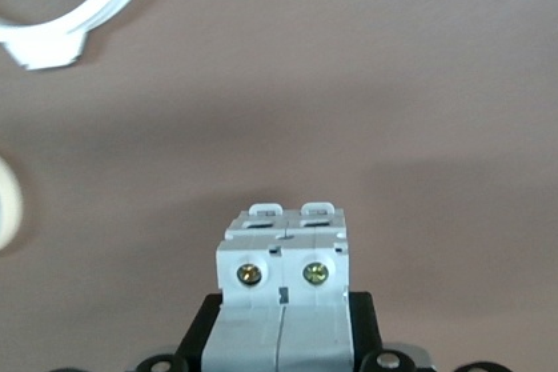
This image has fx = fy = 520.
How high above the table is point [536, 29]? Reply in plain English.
Measured up from the table, point [536, 29] is at 0.000 m.
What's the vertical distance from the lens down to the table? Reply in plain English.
The camera is 0.235 m above the table.
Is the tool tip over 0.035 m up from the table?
yes
